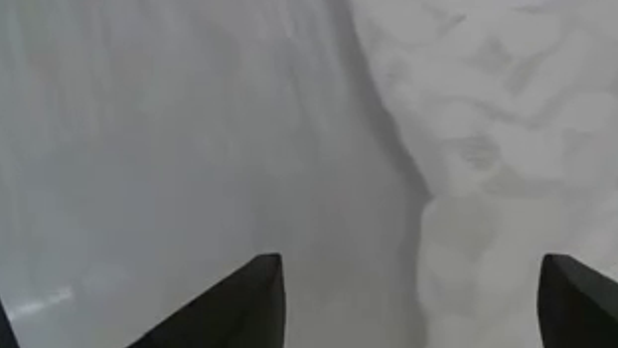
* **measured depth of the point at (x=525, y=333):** 17.2 cm
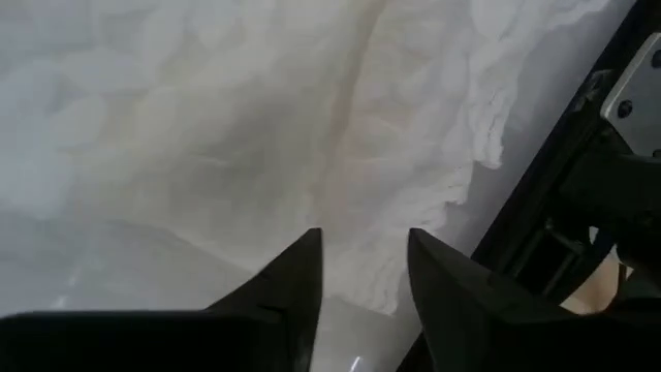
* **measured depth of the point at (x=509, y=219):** 19.2 cm
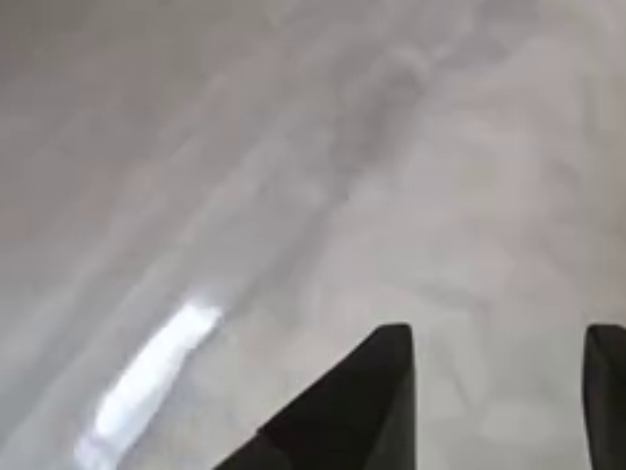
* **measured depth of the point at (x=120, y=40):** 24.5 cm
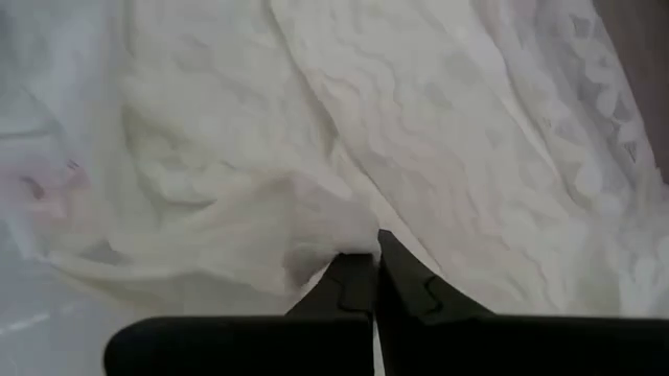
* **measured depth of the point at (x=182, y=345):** 3.5 cm
